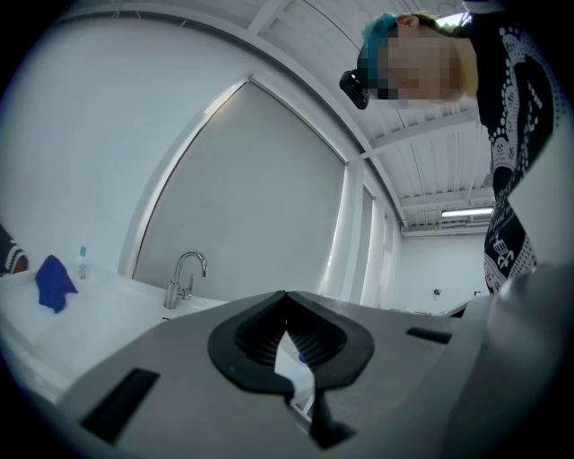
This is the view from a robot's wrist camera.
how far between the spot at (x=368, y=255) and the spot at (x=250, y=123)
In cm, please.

243.1 cm

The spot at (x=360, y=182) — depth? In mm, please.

1690 mm

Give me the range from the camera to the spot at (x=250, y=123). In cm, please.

94.1 cm

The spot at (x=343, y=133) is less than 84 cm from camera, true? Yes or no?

No

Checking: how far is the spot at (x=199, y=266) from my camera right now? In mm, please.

673 mm

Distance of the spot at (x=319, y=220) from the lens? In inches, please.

52.9 in

